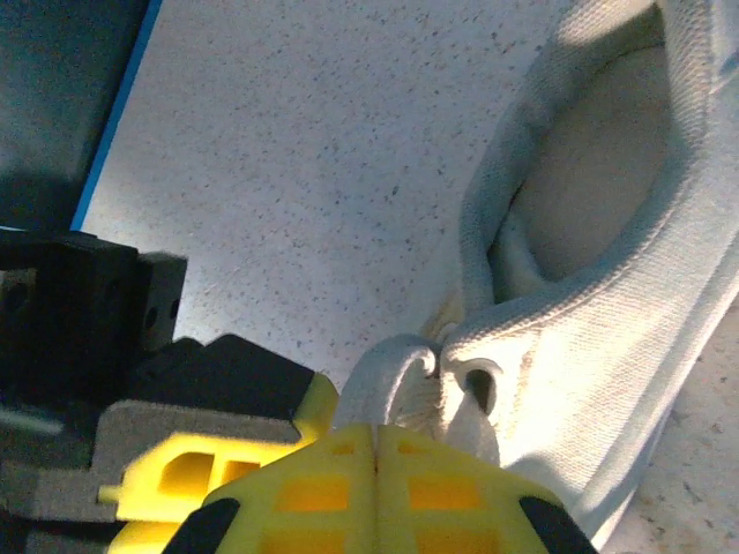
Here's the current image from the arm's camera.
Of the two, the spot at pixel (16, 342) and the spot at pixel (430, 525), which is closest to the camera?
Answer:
The spot at pixel (430, 525).
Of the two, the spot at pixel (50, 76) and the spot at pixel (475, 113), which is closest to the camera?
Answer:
The spot at pixel (475, 113).
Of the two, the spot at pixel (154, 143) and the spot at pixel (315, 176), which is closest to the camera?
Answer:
The spot at pixel (315, 176).
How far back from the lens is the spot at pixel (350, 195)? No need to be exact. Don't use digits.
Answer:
Twenty-six centimetres.
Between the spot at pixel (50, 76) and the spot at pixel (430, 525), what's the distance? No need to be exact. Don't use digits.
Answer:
Sixty-one centimetres.
